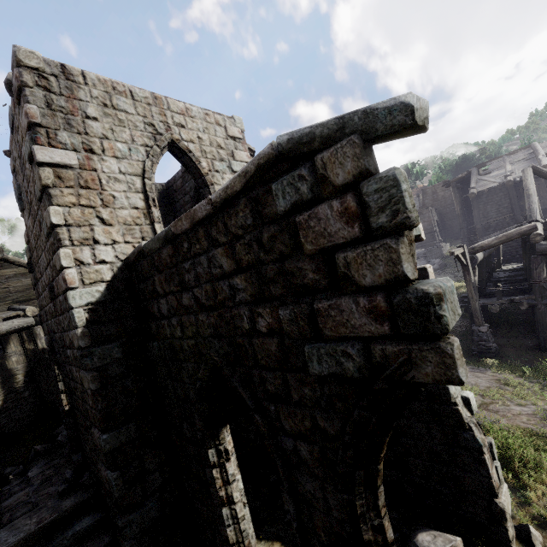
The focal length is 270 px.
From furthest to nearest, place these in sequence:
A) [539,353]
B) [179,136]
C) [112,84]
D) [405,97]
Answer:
[539,353]
[179,136]
[112,84]
[405,97]

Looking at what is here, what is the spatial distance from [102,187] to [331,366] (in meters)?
6.29

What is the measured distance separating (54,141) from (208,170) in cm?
369

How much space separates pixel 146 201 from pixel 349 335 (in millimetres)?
6243

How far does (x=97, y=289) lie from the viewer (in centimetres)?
568

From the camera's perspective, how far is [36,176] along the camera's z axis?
5.53m

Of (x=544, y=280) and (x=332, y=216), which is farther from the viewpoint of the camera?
(x=544, y=280)

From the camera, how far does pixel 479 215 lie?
2450cm

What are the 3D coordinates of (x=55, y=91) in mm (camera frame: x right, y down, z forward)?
(-4657, -3907, 5855)

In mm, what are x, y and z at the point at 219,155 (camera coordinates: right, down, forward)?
(-1730, -3774, 8719)

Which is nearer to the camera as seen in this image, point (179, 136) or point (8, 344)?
point (179, 136)

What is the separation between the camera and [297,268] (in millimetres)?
2826

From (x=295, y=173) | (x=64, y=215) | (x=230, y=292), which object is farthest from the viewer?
(x=64, y=215)

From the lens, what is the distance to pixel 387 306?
2.22 metres

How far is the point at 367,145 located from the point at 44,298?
9852 millimetres

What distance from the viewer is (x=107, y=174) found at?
6262 mm

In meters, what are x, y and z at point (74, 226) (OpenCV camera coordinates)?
(-4.09, -0.96, 5.63)

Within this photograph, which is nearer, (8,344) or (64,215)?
(64,215)

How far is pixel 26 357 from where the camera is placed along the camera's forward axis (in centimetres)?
1312

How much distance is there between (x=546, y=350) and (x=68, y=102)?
17.8m

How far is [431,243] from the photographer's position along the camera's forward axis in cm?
4147

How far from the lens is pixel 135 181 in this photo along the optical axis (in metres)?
6.68

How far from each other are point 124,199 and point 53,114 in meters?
2.08
